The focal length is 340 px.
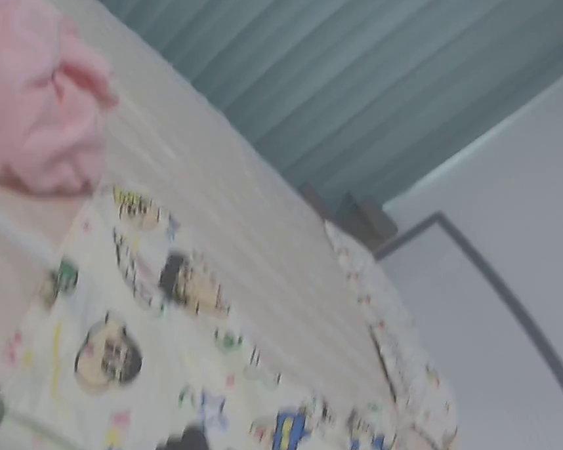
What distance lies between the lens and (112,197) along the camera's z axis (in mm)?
255

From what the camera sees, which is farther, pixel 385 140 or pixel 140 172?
pixel 385 140

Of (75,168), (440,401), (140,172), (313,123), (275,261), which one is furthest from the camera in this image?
(313,123)

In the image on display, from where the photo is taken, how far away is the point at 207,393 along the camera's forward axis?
198 millimetres

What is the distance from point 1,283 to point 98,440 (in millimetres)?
94

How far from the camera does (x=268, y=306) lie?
407mm

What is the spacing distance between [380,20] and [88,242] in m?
1.573

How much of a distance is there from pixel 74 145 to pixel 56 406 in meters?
0.161

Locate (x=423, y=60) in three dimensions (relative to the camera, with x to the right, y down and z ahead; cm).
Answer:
(65.2, -74.8, 149.9)

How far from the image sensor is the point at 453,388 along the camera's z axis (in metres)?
0.990

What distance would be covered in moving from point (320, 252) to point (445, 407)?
0.532 m

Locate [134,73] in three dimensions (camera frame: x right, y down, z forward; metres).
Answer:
(-0.264, -0.302, 0.603)

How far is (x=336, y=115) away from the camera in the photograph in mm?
1585

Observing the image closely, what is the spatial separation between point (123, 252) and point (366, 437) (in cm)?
34.7

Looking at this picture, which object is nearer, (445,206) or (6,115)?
(6,115)

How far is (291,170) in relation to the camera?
169.7 centimetres

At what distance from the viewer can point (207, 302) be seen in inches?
9.57

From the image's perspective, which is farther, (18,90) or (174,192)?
(174,192)

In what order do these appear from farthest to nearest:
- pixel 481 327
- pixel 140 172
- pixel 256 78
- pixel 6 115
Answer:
pixel 256 78
pixel 481 327
pixel 140 172
pixel 6 115

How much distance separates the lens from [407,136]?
1708 millimetres

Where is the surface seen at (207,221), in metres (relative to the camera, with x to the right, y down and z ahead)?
(-0.089, -0.006, 0.414)

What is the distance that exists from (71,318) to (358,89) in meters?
1.601

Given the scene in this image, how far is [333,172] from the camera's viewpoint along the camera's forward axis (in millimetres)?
1756
